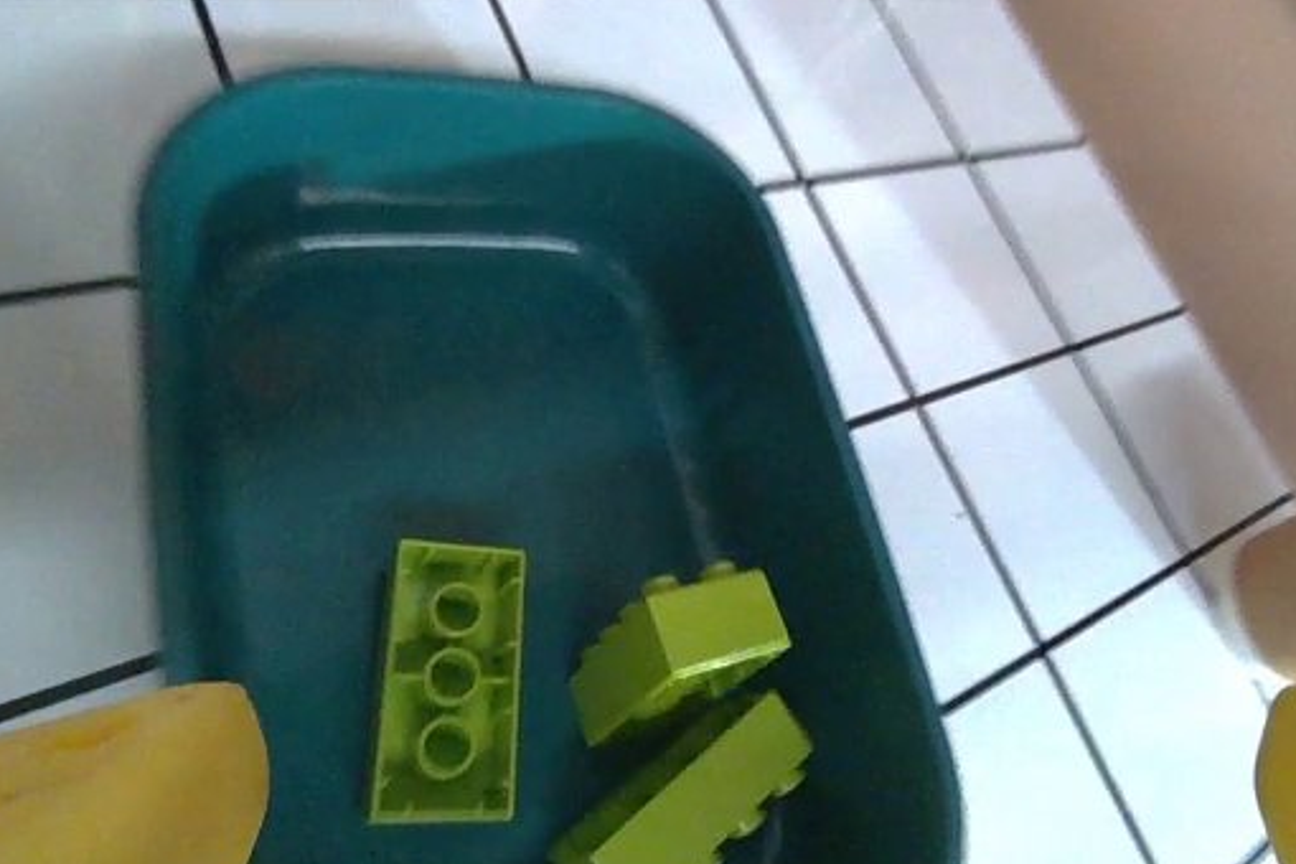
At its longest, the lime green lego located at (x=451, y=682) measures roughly 6 centimeters.
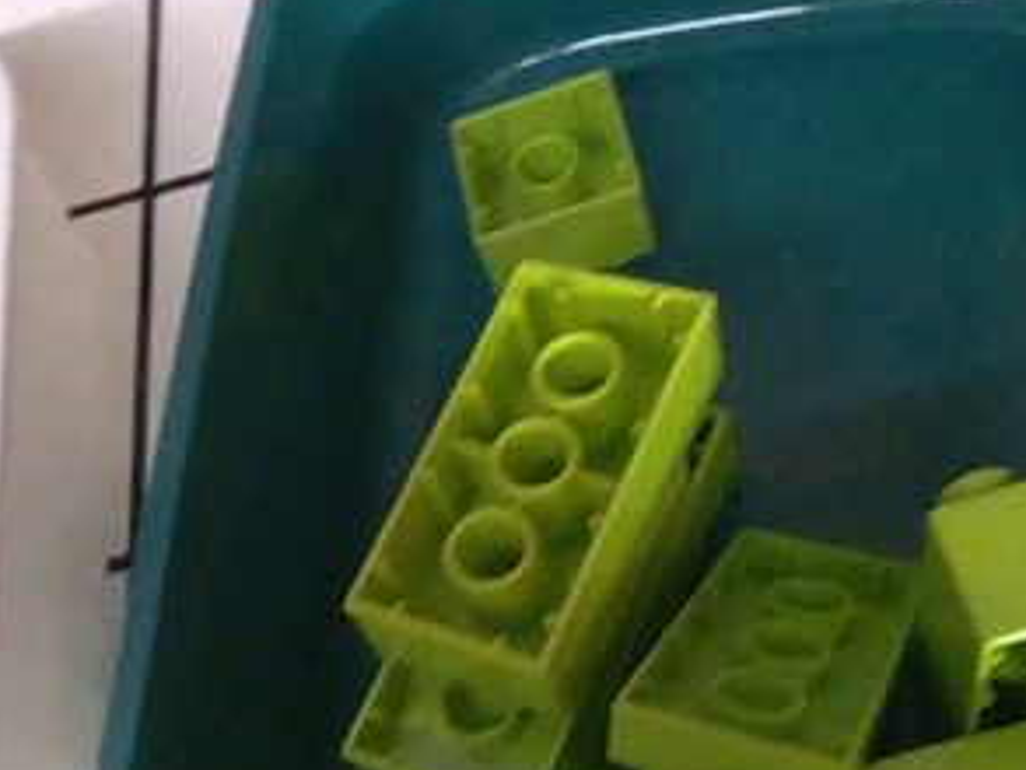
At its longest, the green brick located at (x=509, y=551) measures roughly 7 centimeters.
